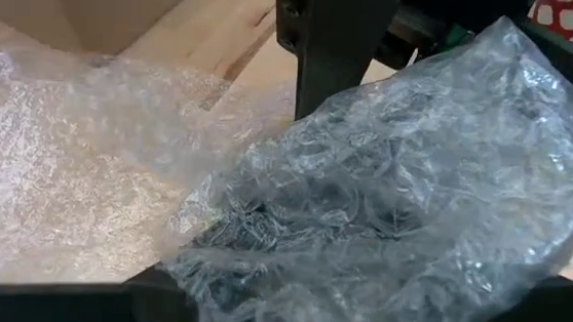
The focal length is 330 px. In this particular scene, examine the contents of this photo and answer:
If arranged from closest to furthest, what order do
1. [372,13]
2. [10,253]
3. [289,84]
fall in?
[372,13] < [10,253] < [289,84]

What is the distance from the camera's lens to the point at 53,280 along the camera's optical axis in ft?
0.60

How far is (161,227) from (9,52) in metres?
0.18

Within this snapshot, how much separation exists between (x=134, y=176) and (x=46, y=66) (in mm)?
116

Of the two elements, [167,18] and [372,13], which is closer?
[372,13]

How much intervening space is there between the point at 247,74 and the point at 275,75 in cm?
2.1

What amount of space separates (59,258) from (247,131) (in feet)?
0.44

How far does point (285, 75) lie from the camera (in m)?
0.26

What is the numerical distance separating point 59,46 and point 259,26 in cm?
15.4

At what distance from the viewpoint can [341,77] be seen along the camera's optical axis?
0.335ft

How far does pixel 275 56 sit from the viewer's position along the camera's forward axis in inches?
10.47

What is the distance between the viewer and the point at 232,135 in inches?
9.08

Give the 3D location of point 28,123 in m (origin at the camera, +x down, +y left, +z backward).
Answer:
(-0.025, 0.170, -0.222)

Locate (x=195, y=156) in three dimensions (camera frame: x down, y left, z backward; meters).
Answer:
(-0.003, 0.060, -0.222)

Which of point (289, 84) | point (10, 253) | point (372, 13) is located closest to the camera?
point (372, 13)

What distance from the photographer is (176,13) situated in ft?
0.91

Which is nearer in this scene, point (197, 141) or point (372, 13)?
point (372, 13)

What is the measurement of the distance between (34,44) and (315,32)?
0.847ft

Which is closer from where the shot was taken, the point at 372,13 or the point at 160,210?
the point at 372,13

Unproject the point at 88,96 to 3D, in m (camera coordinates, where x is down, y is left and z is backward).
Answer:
(-0.045, 0.139, -0.235)

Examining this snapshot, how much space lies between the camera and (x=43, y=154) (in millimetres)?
214

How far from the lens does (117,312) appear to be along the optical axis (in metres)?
0.04

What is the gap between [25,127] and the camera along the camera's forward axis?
8.69 inches
